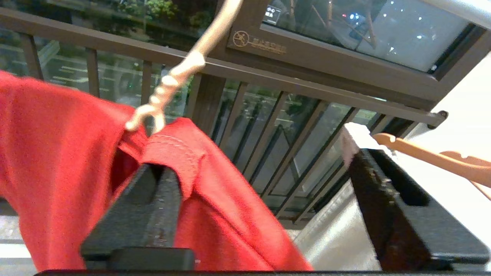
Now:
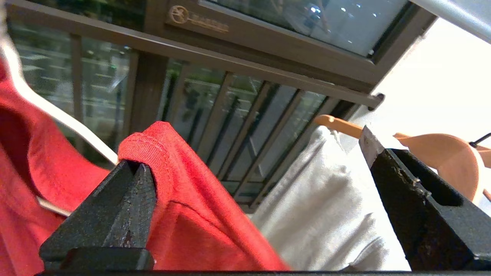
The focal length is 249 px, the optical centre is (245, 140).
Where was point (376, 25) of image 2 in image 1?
[439, 39]
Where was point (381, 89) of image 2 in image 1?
[442, 106]
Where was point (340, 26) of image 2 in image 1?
[400, 42]
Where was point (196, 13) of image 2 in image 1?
[256, 37]
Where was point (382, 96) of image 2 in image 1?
[445, 113]
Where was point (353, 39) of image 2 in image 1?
[410, 54]
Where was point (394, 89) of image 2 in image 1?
[459, 106]
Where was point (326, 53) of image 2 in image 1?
[384, 71]
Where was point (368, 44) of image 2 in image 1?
[430, 59]
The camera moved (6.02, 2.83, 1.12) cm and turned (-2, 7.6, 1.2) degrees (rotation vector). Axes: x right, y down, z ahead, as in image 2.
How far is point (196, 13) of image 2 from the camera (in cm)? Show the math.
In image 1: (256, 37)
Lens distortion: small
Corrected for the turn = (256, 37) rotated by (2, -7.6, -1.2) degrees = (221, 26)
Parallax in x = 221 - 196 = 25 px
Pixels from centre = 221 - 245 = -24 px
Depth = (focal length * move right - pixels from centre * move ahead) / parallax = (249 * 6.02 - (-24) * 1.12) / 25 = (1498.98 - (-26.88)) / 25 = 1525.86 / 25 = 61.0 cm
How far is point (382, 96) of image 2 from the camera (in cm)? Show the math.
In image 1: (445, 113)
Lens distortion: small
Corrected for the turn = (445, 113) rotated by (2, -7.6, -1.2) degrees = (396, 103)
Parallax in x = 396 - 382 = 14 px
Pixels from centre = 396 - 245 = 151 px
Depth = (focal length * move right - pixels from centre * move ahead) / parallax = (249 * 6.02 - 151 * 1.12) / 14 = (1498.98 - 169.12) / 14 = 1329.86 / 14 = 95.0 cm
